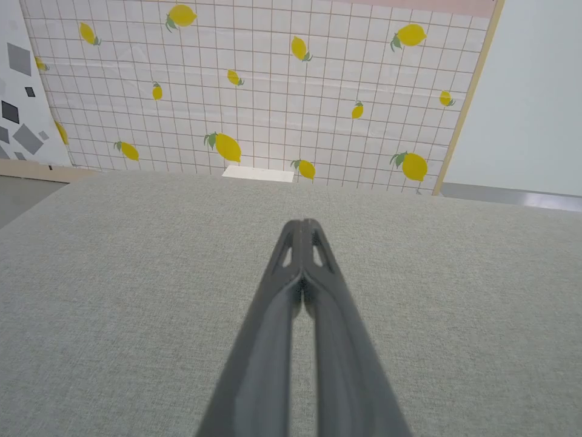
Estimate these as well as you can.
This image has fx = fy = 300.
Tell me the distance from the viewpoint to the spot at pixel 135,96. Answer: Its depth is about 87.2 cm.
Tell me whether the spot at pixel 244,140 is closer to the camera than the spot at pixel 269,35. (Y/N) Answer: N
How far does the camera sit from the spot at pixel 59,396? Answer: Roughly 18.3 cm.
